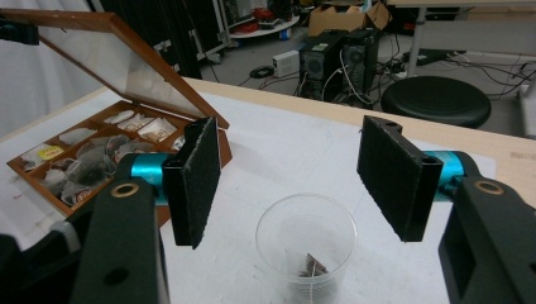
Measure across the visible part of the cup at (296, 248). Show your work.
Physical span ≈ 6.6 cm
Edge pixels: (257, 248), (354, 248)
Span in the image = 354 - 257 = 97 px
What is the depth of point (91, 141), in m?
0.410
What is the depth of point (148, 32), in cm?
182.4
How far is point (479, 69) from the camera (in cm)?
186.5
